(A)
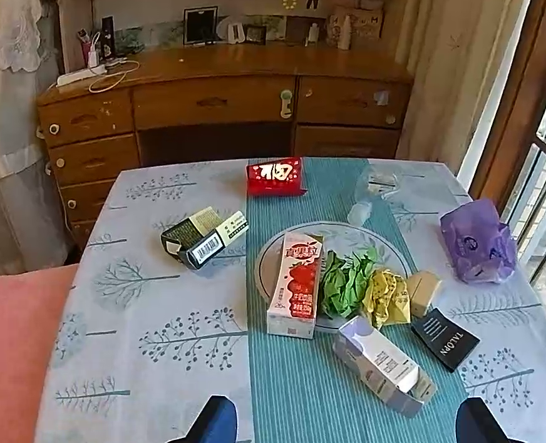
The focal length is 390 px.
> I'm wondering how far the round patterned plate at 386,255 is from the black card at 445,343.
16.3cm
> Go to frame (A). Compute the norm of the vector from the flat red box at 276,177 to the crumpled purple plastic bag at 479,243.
33.4cm
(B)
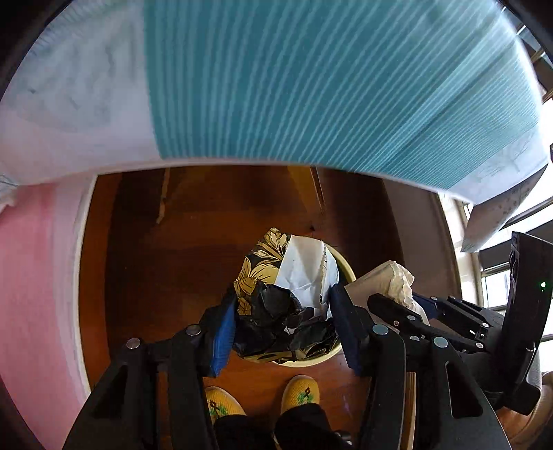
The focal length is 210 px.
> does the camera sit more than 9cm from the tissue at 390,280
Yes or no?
yes
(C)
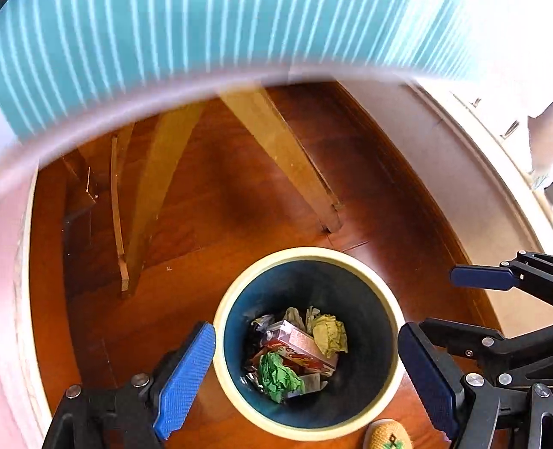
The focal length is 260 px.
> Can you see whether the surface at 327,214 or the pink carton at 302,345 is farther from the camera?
the surface at 327,214
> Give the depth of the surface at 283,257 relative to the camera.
34.9cm
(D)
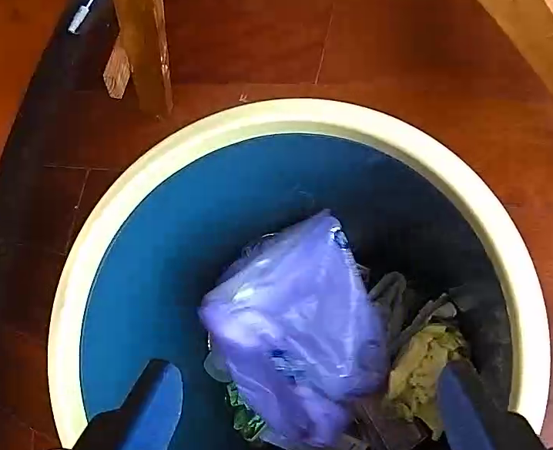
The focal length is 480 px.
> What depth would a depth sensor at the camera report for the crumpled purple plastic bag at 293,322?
31.4cm
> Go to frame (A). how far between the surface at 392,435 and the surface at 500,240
32.4cm
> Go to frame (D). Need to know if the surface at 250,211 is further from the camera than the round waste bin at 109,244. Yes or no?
yes
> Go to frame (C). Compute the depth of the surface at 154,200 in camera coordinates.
32.2cm
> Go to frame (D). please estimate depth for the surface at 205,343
36.6cm
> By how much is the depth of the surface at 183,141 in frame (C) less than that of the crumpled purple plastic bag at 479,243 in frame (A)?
24.2cm
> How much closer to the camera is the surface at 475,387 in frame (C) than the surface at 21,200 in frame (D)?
57.8cm
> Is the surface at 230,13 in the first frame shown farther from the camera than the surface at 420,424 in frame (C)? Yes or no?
yes
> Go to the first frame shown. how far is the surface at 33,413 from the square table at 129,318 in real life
25.3cm
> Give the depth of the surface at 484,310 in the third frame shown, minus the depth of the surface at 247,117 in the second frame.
48.0cm
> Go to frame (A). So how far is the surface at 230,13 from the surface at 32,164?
89.5cm
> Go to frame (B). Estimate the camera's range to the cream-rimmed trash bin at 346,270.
40.7cm
